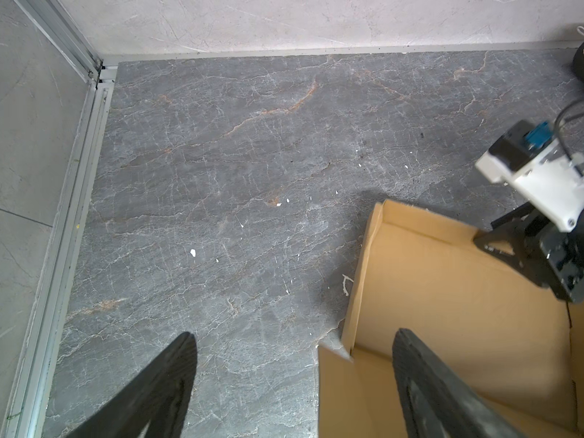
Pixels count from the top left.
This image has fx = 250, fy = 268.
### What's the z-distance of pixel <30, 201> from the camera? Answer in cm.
That's 35.1 cm.

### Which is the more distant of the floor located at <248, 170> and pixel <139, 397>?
The floor located at <248, 170> is further.

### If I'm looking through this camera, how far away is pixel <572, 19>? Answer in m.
It's about 0.448 m away.

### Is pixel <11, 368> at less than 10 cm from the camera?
no

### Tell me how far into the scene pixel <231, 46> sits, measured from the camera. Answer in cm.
Close to 43.5 cm.

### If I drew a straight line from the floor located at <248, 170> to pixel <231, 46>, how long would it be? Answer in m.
My estimate is 0.239 m.

